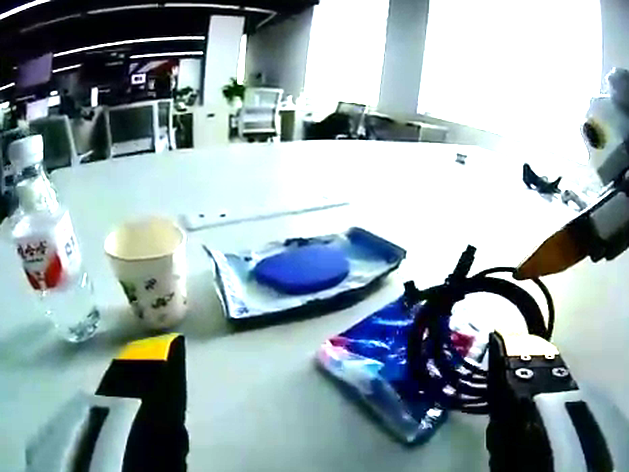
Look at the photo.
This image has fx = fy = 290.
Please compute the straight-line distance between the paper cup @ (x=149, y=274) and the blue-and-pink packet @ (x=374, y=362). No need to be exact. 18 centimeters
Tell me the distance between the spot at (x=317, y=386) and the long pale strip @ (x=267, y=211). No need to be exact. 32 centimeters
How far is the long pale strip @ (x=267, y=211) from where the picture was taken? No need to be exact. 47 centimeters
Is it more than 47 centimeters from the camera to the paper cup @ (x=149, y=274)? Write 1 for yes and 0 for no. 0
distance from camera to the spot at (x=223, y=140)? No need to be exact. 284 centimeters
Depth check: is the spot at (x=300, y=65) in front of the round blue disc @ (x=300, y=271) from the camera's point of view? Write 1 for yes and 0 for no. 0
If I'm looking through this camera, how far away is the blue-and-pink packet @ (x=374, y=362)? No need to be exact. 20 centimeters
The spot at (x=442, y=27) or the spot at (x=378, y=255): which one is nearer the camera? the spot at (x=378, y=255)
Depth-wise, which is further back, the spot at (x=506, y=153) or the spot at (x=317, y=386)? the spot at (x=506, y=153)
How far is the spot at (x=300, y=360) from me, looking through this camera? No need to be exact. 21 centimeters
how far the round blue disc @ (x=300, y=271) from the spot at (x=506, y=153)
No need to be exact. 226 centimeters
